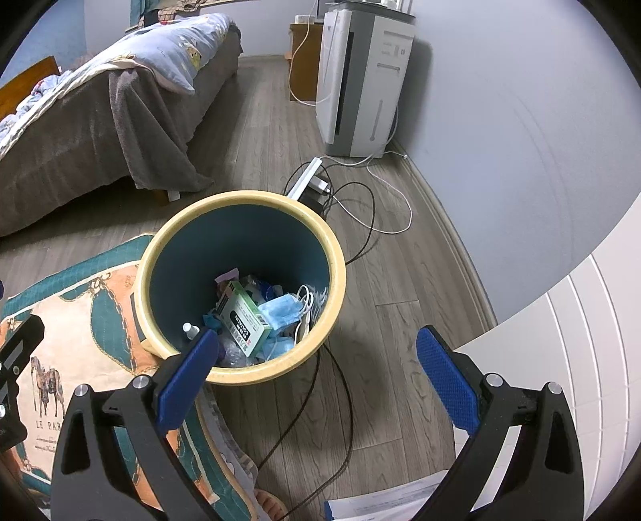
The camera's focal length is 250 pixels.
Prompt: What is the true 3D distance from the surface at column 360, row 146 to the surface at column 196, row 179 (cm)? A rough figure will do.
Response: approximately 59 cm

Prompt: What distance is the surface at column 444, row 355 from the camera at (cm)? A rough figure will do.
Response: approximately 8 cm

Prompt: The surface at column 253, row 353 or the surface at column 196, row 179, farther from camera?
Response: the surface at column 196, row 179

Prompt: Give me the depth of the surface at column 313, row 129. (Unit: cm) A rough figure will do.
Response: approximately 100 cm

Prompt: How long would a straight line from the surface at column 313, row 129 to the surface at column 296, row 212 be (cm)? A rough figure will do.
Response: approximately 86 cm

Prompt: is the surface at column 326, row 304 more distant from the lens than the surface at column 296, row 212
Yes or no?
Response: no

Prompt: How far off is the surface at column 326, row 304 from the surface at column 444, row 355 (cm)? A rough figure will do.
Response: approximately 18 cm

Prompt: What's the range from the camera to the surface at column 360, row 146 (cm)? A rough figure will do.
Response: approximately 85 cm

